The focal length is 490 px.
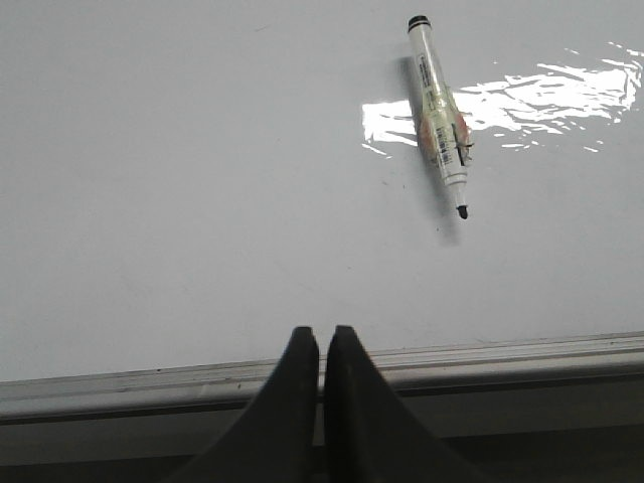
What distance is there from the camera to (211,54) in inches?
14.14

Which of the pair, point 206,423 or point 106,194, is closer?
point 206,423

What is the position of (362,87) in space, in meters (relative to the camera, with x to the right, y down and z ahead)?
(0.028, -0.092, 0.342)

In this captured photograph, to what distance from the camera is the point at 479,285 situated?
0.294m

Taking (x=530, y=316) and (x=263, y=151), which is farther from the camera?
(x=263, y=151)

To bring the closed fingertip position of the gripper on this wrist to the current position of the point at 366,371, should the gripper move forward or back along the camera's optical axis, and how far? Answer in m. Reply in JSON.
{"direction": "back", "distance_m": 0.025}

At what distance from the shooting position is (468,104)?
0.331 metres

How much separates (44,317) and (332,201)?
0.628ft

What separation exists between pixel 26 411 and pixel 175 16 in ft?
0.920

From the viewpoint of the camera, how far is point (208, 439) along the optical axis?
0.288 meters

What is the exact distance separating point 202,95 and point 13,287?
0.571 ft

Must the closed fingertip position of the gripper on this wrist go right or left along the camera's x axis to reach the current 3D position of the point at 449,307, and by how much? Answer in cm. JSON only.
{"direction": "right", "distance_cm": 7.5}

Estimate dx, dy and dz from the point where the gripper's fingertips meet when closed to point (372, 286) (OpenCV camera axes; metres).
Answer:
(0.031, 0.006, 0.183)

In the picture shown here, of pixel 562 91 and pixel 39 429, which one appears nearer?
pixel 39 429

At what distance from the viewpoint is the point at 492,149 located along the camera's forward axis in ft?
1.049

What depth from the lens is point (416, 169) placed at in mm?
320

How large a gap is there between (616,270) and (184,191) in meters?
0.269

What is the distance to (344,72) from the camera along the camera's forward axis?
1.136 feet

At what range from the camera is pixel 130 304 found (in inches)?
12.09

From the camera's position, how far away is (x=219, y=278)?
12.14 inches

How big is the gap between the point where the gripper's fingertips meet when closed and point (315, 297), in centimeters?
18.5

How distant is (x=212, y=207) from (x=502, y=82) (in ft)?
0.688

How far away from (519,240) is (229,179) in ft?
0.611

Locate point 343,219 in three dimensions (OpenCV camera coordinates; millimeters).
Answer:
(13, -1, 314)

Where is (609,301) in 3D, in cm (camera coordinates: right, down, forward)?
(16.4, 4.6, 28.6)
